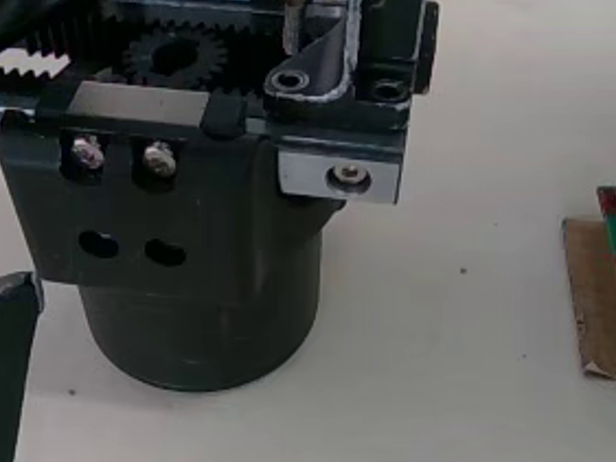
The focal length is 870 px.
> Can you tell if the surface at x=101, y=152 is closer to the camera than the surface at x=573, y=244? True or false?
True.
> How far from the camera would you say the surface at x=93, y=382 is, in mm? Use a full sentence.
The distance between the camera and the surface at x=93, y=382 comes out to 163 mm.
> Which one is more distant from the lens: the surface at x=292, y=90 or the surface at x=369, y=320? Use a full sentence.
For the surface at x=292, y=90 versus the surface at x=369, y=320, the deeper object is the surface at x=369, y=320.
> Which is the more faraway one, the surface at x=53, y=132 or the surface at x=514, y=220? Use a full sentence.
Of the surface at x=53, y=132 and the surface at x=514, y=220, the one sitting further away is the surface at x=514, y=220.
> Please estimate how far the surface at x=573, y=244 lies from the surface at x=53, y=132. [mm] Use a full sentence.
The distance separating the surface at x=573, y=244 and the surface at x=53, y=132 is roughly 117 mm.
